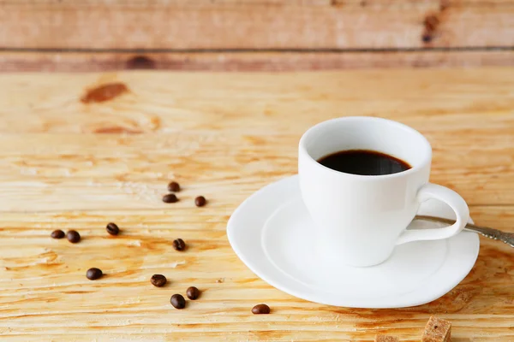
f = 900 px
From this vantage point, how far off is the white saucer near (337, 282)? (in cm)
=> The depth is 50.0 cm.
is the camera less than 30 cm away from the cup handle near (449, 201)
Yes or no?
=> no
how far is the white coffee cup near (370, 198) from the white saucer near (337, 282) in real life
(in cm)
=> 5.3 cm
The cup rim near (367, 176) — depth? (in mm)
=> I'd say 478 mm.
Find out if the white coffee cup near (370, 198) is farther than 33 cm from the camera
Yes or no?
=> yes
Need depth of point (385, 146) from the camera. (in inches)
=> I'd say 21.1 in.
